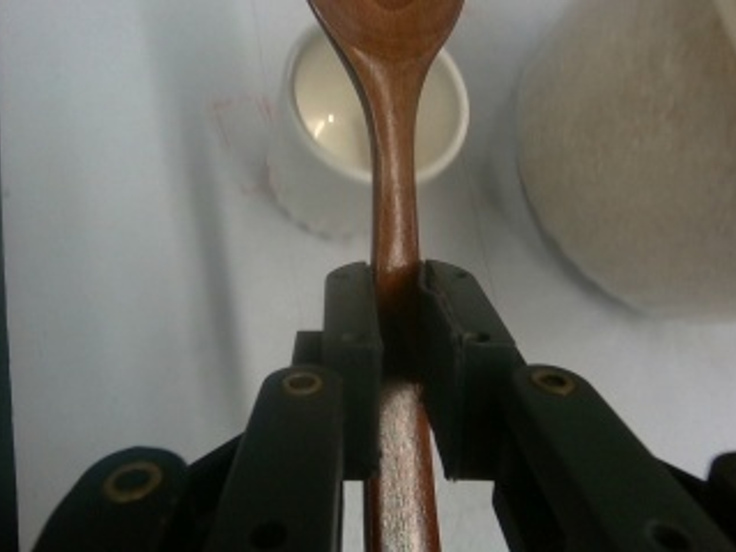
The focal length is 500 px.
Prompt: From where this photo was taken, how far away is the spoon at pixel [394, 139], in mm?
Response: 101 millimetres

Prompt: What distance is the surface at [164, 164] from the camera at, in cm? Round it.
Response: 21 centimetres

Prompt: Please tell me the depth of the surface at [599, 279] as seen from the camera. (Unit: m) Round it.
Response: 0.23 metres

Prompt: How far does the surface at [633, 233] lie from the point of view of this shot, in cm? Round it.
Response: 19 centimetres

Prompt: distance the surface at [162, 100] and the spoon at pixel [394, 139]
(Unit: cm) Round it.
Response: 16 centimetres

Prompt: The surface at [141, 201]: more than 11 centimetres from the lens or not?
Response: yes

